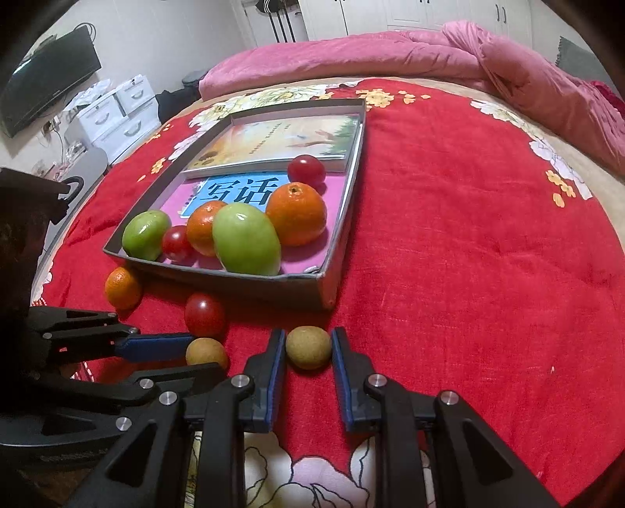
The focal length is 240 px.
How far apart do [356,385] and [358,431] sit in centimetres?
1.7

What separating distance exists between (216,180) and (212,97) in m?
0.682

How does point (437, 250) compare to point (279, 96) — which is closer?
point (437, 250)

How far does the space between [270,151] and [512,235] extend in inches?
9.76

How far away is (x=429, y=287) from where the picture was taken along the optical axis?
0.127 m

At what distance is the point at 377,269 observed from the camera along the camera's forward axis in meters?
0.140

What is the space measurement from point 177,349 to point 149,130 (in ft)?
5.419

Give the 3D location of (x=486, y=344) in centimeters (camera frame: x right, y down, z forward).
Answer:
(9.4, 3.8, 9.9)

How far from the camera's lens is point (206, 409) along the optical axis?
0.067 metres

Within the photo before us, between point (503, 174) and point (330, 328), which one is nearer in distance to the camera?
point (330, 328)

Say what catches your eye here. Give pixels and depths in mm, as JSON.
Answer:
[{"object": "soft red bedspread", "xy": [469, 274], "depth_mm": 126}]

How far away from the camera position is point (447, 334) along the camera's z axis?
0.357 feet

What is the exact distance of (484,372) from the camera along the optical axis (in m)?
0.091

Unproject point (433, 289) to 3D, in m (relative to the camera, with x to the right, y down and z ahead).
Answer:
(0.071, 0.009, 0.125)

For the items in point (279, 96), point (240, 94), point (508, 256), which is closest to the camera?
point (508, 256)

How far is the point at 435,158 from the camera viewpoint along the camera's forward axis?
194mm

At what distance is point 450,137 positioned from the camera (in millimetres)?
210

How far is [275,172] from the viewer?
0.226 m
